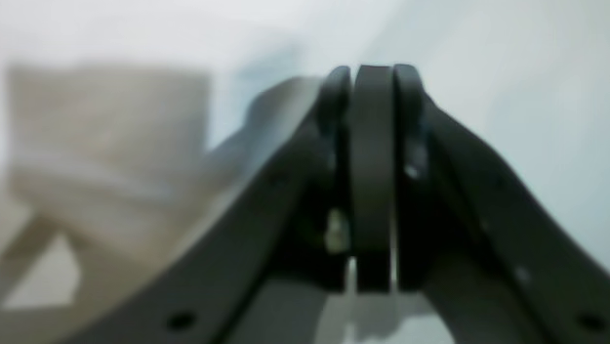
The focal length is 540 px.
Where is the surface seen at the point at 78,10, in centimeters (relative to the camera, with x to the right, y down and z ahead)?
(-6.0, -4.4, 15.8)

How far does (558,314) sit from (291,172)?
0.156 ft

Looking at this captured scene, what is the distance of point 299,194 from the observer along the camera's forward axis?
0.276 ft

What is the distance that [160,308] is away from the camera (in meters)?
0.067

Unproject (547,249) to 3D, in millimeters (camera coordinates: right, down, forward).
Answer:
(32, 10, 67)

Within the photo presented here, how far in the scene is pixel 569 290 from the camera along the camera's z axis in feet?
0.196

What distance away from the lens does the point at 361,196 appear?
3.68 inches

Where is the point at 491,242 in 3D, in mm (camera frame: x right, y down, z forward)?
(25, 9, 68)

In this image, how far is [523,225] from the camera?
0.071m

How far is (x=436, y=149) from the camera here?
0.090 m

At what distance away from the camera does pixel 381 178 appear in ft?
0.304

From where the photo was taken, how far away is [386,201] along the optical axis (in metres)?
0.093

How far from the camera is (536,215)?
73mm
